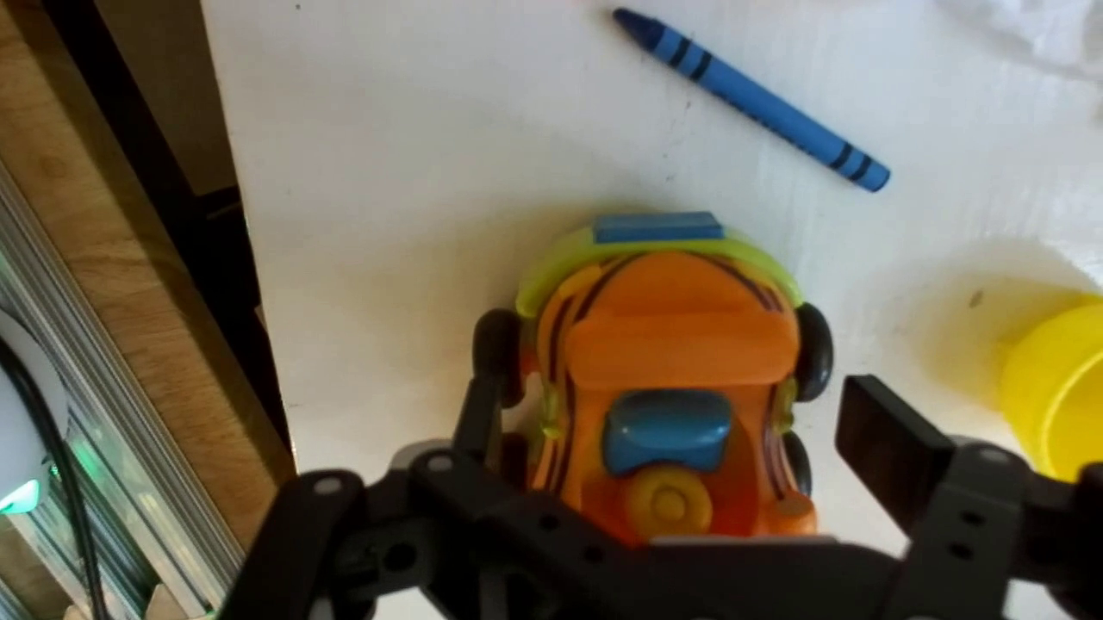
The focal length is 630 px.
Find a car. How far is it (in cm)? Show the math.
Pixel: (681, 349)
Edge pixels: (541, 383), (796, 370)
Size in pixels = sqrt((796 - 541)**2 + (383 - 370)**2) = 255 px
Physical size ~ 6.0 cm
Depth = focal length * physical size / size in pixels = 630 * 6.0 / 255 = 14.8 cm
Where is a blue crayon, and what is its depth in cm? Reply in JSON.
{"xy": [758, 103], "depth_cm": 16.2}
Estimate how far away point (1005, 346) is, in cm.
19.6
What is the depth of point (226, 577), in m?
0.448
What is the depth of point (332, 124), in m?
0.168
